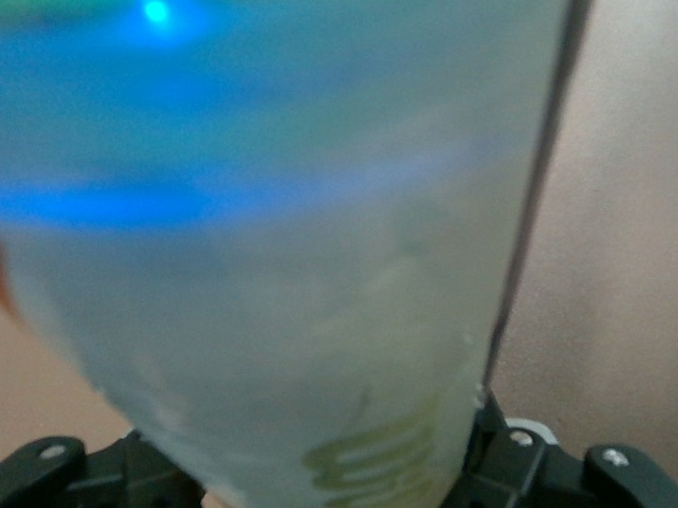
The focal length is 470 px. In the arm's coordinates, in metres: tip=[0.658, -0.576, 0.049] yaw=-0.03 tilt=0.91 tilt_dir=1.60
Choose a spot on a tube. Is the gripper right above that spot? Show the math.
Tube: at (292, 235)
Where the gripper would land: (349, 405)
Gap right in the picture ≈ -0.007 m
Gap up in the picture ≈ 0.015 m
Picture right, in the arm's axes = (cos(yaw), sin(yaw)) = (cos(-0.03), sin(-0.03)) = (1.000, -0.030)
Picture up, in the arm's axes = (-sin(yaw), cos(yaw)) = (0.030, 1.000)
Move = gap right × picture right + gap up × picture up = -0.007 × (1.000, -0.030) + 0.015 × (0.030, 1.000) = (-0.007, 0.015) m
Goal = tip + move = (0.658, -0.576) + (-0.007, 0.015) = (0.651, -0.561) m
Length of the move = √((-0.007)² + 0.015²) = 0.017 m
Lined up (within 0.02 m)? 0.017 < 0.02, so yes
